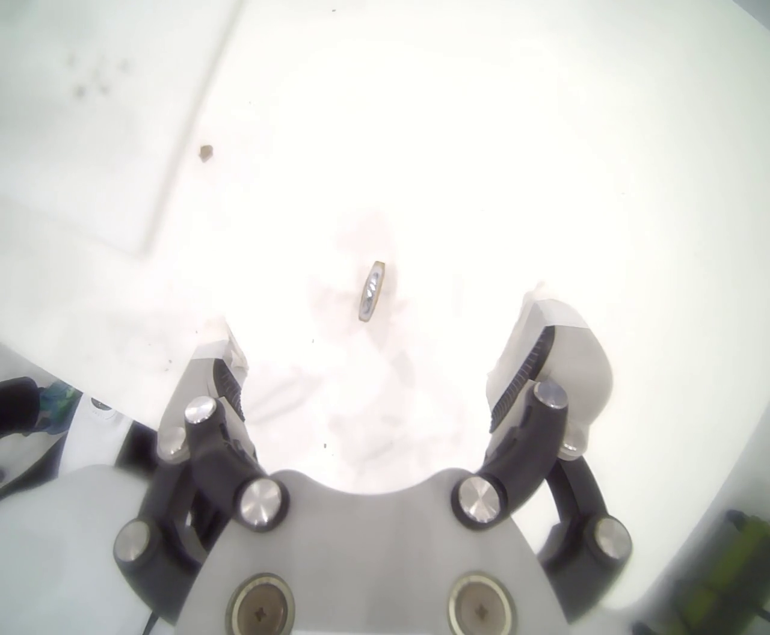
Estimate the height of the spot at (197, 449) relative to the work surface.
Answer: 18 centimetres
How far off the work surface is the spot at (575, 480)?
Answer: 18 centimetres
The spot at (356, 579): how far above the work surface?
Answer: 20 centimetres
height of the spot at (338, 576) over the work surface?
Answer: 20 centimetres
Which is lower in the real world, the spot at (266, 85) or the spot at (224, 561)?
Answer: the spot at (266, 85)
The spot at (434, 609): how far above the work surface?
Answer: 20 centimetres
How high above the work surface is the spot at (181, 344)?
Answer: 0 centimetres
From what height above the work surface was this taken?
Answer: 24 centimetres
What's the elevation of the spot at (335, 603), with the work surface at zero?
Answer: 20 centimetres
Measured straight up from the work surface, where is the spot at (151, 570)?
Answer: 19 centimetres
